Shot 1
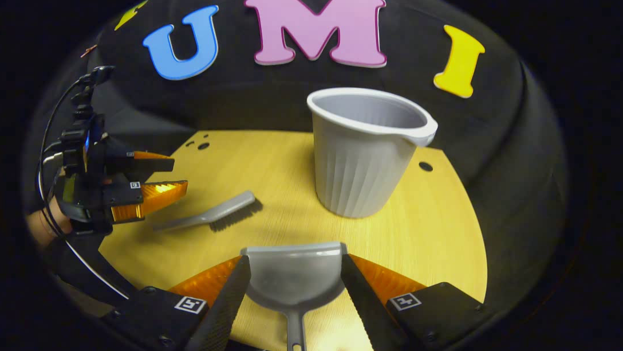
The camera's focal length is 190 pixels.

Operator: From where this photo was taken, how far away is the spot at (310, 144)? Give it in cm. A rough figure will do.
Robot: I'd say 64 centimeters.
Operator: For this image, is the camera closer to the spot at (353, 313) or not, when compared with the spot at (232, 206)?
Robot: Yes.
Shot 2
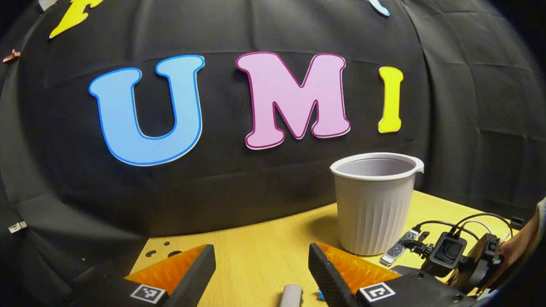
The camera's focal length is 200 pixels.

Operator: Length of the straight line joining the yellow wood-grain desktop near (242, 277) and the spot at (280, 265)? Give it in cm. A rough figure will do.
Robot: 11 centimeters or so.
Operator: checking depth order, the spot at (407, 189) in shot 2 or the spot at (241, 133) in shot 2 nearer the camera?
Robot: The spot at (407, 189) in shot 2 is closer.
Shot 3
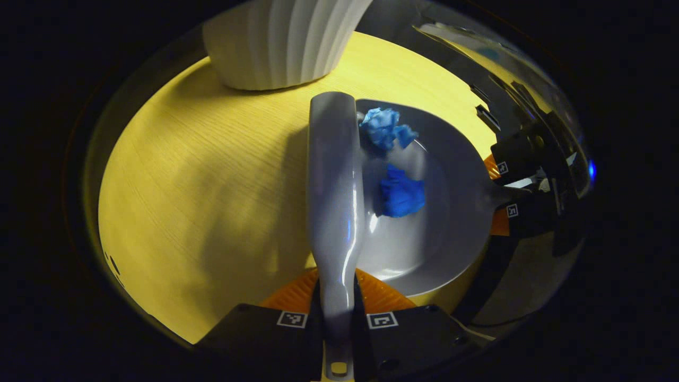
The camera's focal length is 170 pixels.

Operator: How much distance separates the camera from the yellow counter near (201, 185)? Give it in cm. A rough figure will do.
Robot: Looks like 15 centimeters.
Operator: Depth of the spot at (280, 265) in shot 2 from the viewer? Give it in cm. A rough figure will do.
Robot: The depth is 45 centimeters.
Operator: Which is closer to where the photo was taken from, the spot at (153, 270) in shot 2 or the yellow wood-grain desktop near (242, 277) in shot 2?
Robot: The spot at (153, 270) in shot 2 is nearer the lens.
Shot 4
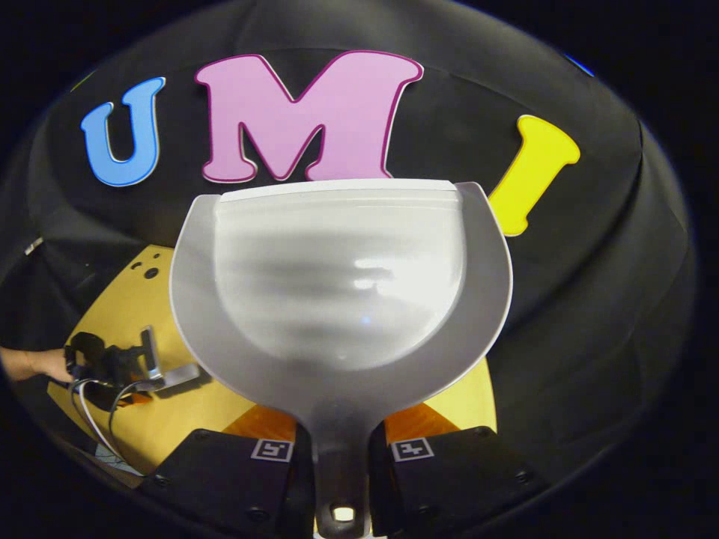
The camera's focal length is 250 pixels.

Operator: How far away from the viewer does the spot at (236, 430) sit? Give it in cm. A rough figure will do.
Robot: 7 centimeters, roughly.
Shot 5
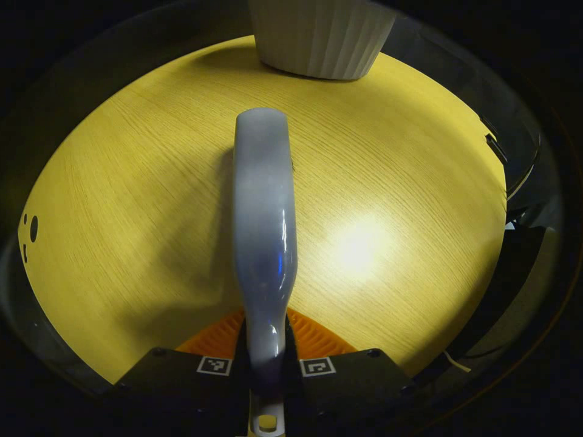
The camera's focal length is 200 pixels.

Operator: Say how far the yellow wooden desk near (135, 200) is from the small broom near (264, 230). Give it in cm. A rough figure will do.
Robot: About 14 centimeters apart.
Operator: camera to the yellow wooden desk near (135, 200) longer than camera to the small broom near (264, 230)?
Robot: Yes.
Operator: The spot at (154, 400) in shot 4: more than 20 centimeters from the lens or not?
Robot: Yes.
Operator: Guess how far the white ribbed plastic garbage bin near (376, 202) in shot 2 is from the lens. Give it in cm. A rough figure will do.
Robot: Depth: 37 centimeters.
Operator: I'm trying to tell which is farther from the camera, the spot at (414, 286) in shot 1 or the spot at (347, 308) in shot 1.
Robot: The spot at (347, 308) in shot 1 is farther.
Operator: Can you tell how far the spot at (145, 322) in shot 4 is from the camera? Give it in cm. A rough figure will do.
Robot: The depth is 40 centimeters.
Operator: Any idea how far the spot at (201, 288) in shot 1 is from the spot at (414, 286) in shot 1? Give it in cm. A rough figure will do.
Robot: That's roughly 13 centimeters.
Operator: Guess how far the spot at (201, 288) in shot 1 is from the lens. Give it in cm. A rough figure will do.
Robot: 8 centimeters, roughly.
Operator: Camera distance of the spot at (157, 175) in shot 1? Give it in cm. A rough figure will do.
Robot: About 50 centimeters from the camera.
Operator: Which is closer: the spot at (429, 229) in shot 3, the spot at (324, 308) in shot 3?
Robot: The closer one is the spot at (324, 308) in shot 3.
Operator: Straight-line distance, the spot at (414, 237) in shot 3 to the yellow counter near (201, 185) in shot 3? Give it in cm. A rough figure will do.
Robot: The distance is about 26 centimeters.
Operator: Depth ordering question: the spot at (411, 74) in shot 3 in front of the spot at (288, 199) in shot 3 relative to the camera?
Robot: No.
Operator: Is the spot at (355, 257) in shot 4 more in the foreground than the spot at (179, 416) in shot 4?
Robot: Yes.
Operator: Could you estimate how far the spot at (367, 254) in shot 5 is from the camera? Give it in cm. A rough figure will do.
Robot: It's roughly 16 centimeters from the lens.
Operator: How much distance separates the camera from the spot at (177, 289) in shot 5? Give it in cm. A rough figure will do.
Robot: Looks like 13 centimeters.
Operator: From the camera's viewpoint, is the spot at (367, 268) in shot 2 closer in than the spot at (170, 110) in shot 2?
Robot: Yes.
